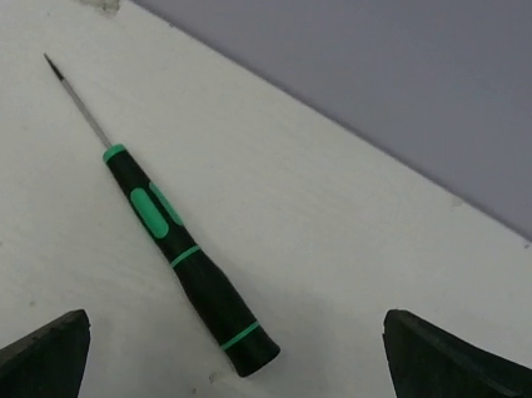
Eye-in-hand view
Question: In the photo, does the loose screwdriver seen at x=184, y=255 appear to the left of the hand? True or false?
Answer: true

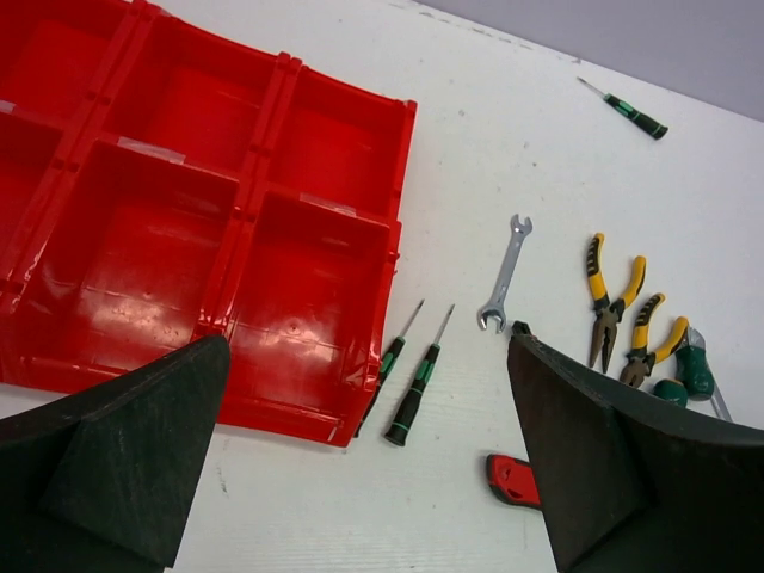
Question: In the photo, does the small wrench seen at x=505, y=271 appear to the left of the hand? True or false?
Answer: false

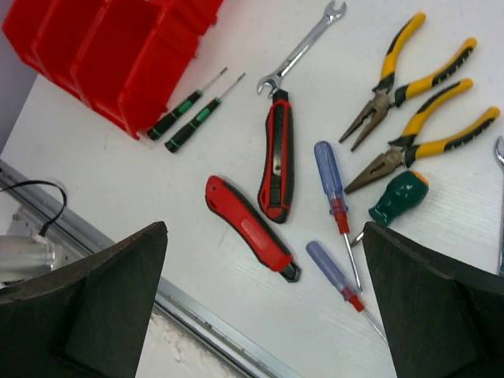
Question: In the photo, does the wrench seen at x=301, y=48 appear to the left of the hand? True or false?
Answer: false

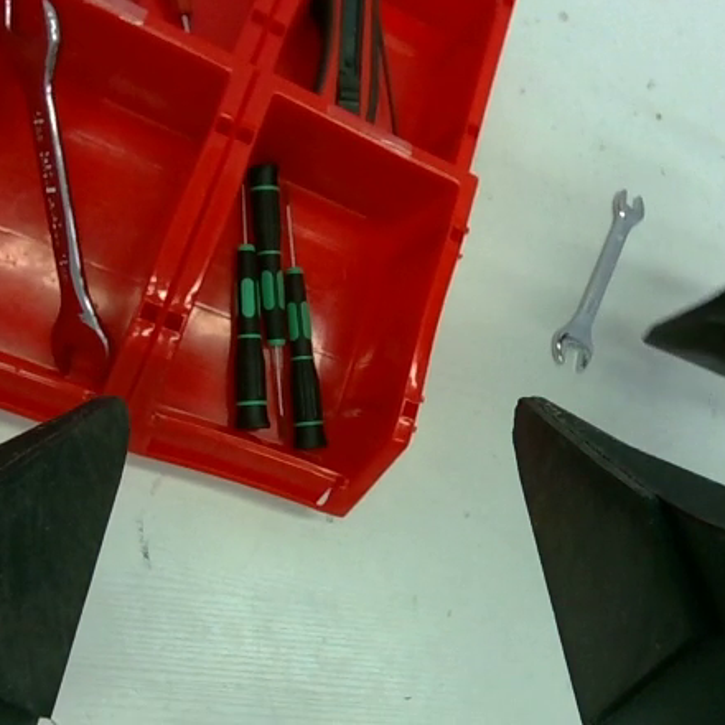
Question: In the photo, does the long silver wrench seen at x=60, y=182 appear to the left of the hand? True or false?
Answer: true

